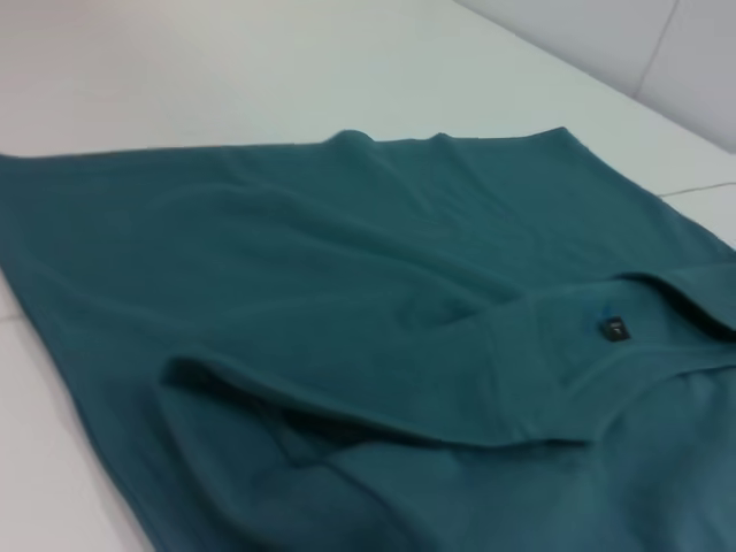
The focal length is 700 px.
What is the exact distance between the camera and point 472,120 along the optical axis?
68.0cm

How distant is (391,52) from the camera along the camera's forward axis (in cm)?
79.5

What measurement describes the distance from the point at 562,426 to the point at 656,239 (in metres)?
0.257

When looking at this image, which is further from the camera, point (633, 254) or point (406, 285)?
point (633, 254)

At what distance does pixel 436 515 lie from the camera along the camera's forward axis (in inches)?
11.15

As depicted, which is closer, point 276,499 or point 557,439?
point 276,499

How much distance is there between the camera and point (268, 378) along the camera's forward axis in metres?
0.323

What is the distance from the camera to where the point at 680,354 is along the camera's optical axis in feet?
1.398

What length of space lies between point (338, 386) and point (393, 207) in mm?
194

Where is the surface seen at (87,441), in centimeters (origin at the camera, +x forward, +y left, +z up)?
(27.5, 10.6, -6.2)

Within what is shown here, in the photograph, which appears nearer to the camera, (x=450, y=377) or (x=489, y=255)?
(x=450, y=377)

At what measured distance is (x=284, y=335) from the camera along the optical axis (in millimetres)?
355

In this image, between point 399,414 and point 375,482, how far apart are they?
0.142 feet

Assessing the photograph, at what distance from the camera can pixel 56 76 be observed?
0.535m

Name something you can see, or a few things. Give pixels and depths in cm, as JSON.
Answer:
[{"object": "label", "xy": [615, 329], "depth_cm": 43.2}, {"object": "shirt", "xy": [345, 299], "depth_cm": 39.1}]

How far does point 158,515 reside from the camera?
0.255 m

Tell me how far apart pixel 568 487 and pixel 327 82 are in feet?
1.538

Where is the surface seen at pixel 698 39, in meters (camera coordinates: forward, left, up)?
(0.823, -0.392, 0.281)
